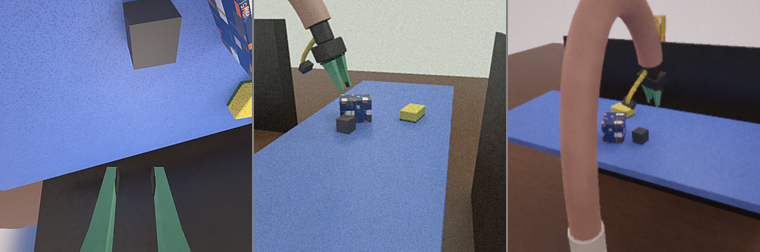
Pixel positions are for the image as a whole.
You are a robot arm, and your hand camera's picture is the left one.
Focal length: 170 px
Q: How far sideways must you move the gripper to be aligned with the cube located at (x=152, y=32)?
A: 1.6 cm to the right
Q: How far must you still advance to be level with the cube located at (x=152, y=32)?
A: 9.3 cm
